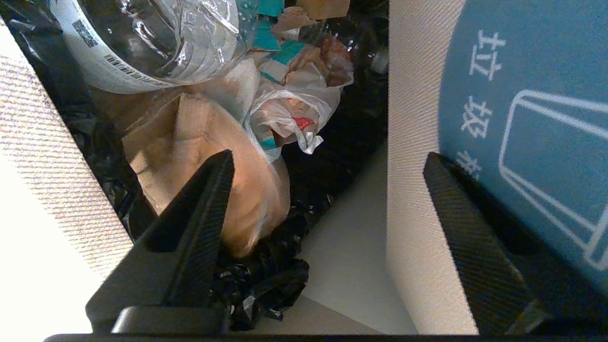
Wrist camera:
the spot at pixel <132, 310> vs the spot at pixel <517, 238> nearer camera ... The spot at pixel <132, 310>.
the spot at pixel <539, 187> range from camera ... 3.0 inches.
viewer distance to the spot at pixel <455, 216> ... 4.0 inches.
the spot at pixel <468, 237> depth ... 3.7 inches.
